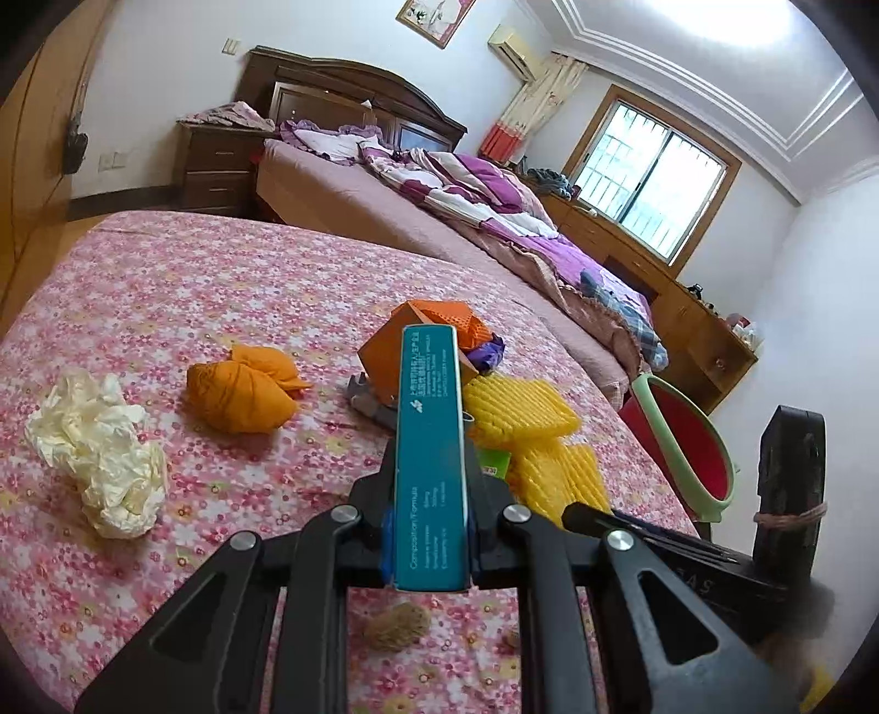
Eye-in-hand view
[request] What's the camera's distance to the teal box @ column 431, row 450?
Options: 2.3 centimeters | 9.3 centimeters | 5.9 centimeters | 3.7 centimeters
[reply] 9.3 centimeters
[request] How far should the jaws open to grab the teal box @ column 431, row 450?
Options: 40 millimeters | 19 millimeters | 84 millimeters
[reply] 19 millimeters
